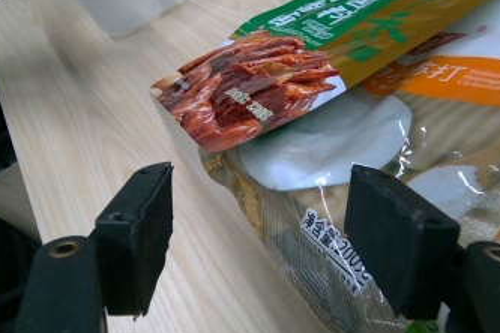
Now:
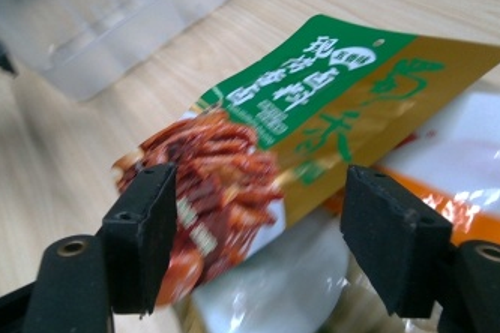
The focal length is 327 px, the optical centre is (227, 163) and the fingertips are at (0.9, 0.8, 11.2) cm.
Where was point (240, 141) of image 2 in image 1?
[288, 46]
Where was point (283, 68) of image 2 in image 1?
out of view
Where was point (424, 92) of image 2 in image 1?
out of view
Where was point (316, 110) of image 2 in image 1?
[362, 19]
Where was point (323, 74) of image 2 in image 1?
out of view
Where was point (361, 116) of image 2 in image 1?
[411, 14]
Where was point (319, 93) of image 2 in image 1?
[362, 10]
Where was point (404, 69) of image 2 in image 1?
out of view
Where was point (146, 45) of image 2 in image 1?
out of view
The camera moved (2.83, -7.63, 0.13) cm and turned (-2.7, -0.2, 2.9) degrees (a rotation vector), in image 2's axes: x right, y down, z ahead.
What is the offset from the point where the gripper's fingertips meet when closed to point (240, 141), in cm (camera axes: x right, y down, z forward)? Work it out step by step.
In image 1: (288, 46)
Lens distortion: small
Corrected for the turn = (288, 46) rotated by (2.7, 0.2, -2.9) degrees = (284, 25)
Disparity in y = 25 − 141 = -116 px
Pixels from centre = 25 − 163 = -138 px
Depth = (focal length × move down − pixels from centre × move ahead) ÷ disparity = (327 × (-7.63) − (-138) × 0.13) ÷ (-116) = (-2495.01 − (-17.94)) ÷ (-116) = -2477.07 ÷ (-116) = 21.4 cm
Right of the camera = (x − centre x) × depth ÷ focal length = (240 − 227) × 21.4 ÷ 327 = 0.9 cm
Down from the camera = (y − centre y) × depth ÷ focal length = (141 − 163) × 21.4 ÷ 327 = -1.4 cm
Offset = (right, down, depth) − fingertips = (0.9, -1.4, 21.4) − (0.9, 0.8, 11.2) = (0.0, -2.2, 10.2) cm
Between the fingers? no
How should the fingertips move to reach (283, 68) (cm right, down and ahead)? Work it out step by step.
In image 1: out of view, so can't triangulate
Depth by eye ≈ 26.3 cm
Right of the camera = (x − centre x) × depth ÷ focal length = (283 − 227) × 26.3 ÷ 327 = 4.5 cm
Down from the camera = (y − centre y) × depth ÷ focal length = (68 − 163) × 26.3 ÷ 327 = -7.6 cm
Offset = (right, down, depth) − fingertips = (4.5, -7.6, 26.3) − (0.9, 0.8, 11.2) = (3.6, -8.4, 15.1) cm
Between the fingers? no
